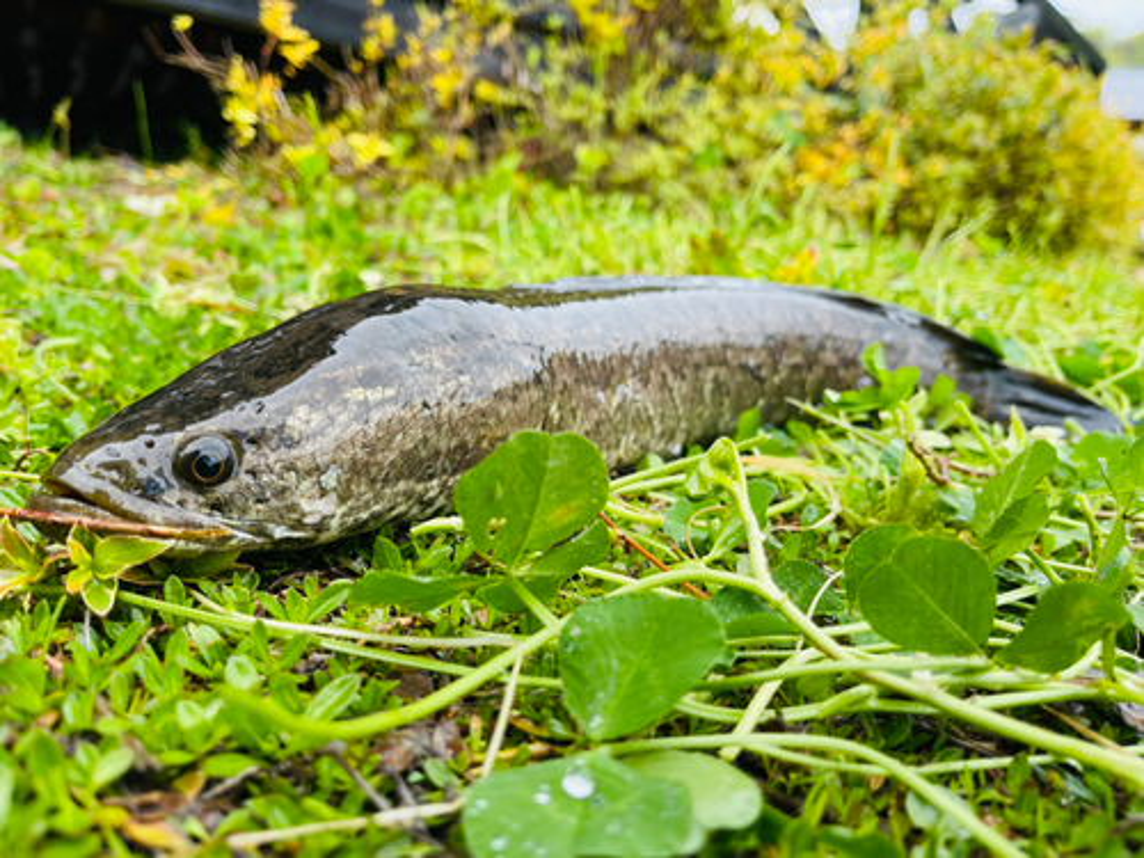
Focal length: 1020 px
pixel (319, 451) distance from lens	8.3 inches.
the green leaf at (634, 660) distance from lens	5.9 inches.
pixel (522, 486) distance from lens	6.4 inches.
